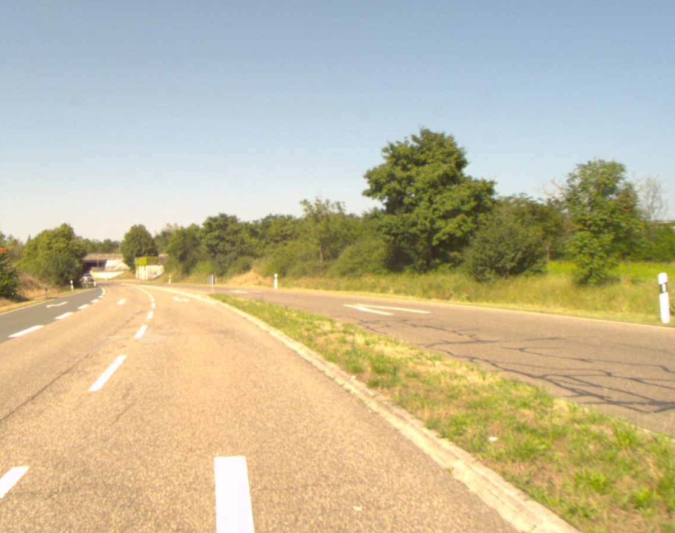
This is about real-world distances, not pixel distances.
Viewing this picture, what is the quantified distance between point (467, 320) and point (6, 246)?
3117cm

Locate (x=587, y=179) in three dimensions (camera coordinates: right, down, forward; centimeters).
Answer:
(846, -306, 2146)

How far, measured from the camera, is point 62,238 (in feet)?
214

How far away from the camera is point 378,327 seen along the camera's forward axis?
49.5 ft

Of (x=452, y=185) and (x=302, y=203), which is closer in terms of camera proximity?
(x=452, y=185)

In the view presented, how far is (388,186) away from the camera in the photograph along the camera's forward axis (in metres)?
30.3

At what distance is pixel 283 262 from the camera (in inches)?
1904

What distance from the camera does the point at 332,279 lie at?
1628 inches

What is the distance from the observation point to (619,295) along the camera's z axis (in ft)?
64.3

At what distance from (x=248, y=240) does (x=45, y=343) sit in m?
63.5

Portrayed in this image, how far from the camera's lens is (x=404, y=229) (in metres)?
30.8

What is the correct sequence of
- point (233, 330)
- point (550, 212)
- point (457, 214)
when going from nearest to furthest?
1. point (233, 330)
2. point (457, 214)
3. point (550, 212)

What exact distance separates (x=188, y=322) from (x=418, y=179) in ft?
56.1

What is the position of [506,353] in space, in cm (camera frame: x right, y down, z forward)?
(294, 162, 1083)

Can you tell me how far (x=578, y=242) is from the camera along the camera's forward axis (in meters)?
21.3

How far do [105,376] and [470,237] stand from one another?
23.7 m

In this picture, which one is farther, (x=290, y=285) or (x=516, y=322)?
(x=290, y=285)

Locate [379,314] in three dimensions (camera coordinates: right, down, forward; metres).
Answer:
(1.25, 1.64, 19.19)

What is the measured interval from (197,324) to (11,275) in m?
24.1

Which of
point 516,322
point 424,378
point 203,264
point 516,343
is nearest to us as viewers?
point 424,378

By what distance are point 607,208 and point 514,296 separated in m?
4.78

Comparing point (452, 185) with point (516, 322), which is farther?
point (452, 185)

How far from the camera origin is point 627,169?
65.5ft
